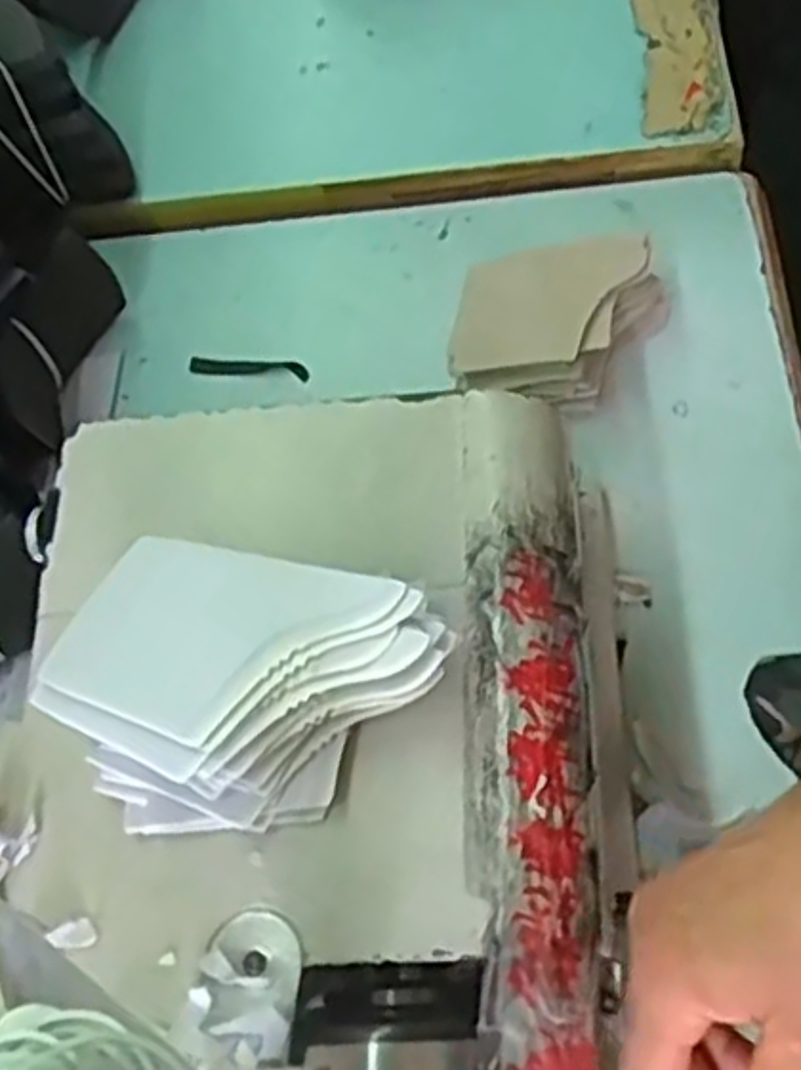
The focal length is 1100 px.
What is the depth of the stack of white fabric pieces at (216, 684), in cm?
39.5
